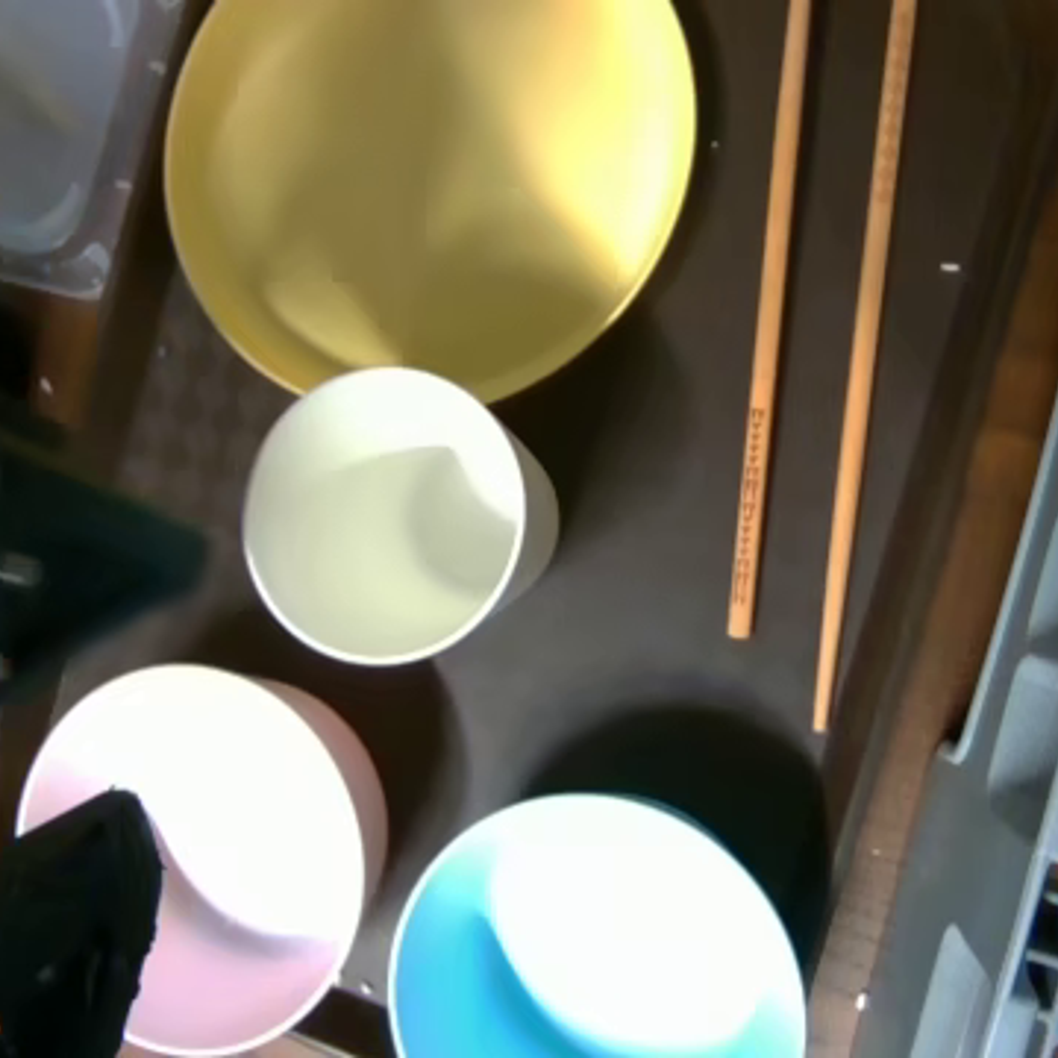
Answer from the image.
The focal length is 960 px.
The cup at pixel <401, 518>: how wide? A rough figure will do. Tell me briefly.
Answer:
For the cup at pixel <401, 518>, the width is 8 cm.
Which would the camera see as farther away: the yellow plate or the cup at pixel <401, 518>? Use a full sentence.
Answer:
Looking at the yellow plate and the cup at pixel <401, 518>, the one further back is the yellow plate.
